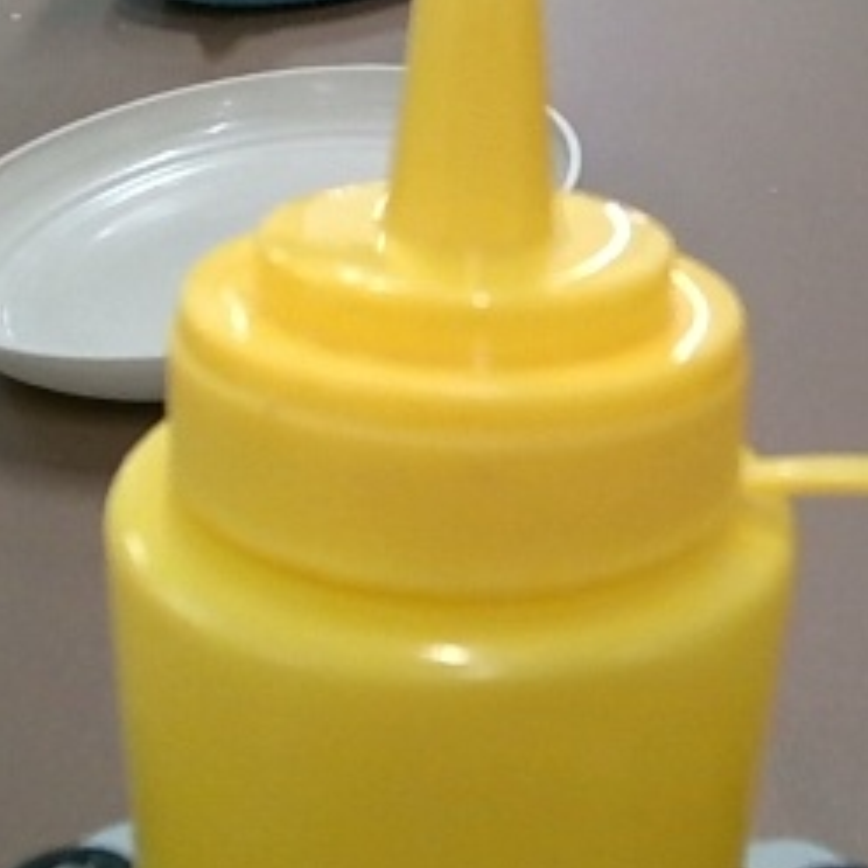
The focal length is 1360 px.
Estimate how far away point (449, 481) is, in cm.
7.8
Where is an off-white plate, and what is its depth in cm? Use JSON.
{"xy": [50, 264], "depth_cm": 41.9}
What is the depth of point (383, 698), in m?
0.08
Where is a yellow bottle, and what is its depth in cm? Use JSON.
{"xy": [456, 572], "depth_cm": 7.9}
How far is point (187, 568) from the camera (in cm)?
8.3
